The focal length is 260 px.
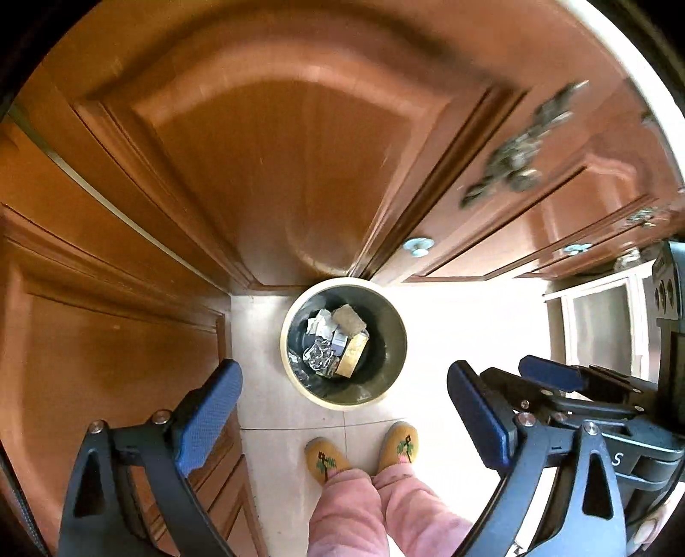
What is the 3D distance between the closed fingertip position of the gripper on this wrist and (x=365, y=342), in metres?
0.524

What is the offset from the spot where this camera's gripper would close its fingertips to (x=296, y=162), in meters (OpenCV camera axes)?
(-0.031, -0.125, 0.040)

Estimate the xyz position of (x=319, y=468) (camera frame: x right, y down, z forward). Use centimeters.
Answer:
(-5.5, 46.1, 56.7)

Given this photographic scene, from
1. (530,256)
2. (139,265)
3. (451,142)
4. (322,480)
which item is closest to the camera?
(451,142)

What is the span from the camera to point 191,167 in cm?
15.8

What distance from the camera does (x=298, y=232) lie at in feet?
0.974

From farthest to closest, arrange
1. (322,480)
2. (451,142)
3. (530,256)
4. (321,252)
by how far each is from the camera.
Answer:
1. (322,480)
2. (530,256)
3. (321,252)
4. (451,142)

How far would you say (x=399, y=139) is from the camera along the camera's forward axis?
148 mm

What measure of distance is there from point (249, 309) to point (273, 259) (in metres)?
0.323

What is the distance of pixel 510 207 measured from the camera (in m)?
0.255

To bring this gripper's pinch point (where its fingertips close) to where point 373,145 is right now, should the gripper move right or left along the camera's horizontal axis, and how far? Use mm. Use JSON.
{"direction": "right", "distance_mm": 22}

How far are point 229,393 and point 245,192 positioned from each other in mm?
168

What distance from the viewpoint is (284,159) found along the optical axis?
16.5 cm

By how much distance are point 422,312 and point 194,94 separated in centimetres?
72.7

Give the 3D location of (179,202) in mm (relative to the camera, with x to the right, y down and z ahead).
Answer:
(-150, -80, 203)

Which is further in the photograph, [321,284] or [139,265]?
[321,284]

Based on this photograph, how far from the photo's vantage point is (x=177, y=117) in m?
0.107

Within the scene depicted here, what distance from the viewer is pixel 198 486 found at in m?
0.281

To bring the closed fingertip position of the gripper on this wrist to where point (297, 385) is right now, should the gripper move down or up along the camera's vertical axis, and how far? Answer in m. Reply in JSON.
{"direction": "down", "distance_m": 0.129}

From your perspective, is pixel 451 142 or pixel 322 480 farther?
pixel 322 480

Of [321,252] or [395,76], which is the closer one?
[395,76]

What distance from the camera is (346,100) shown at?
115mm

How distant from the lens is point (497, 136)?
0.126 meters

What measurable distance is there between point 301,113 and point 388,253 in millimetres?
263

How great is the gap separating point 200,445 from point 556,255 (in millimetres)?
660

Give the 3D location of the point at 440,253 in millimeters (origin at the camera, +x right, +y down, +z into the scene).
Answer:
(164, -59, 411)

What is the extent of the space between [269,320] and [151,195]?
514mm
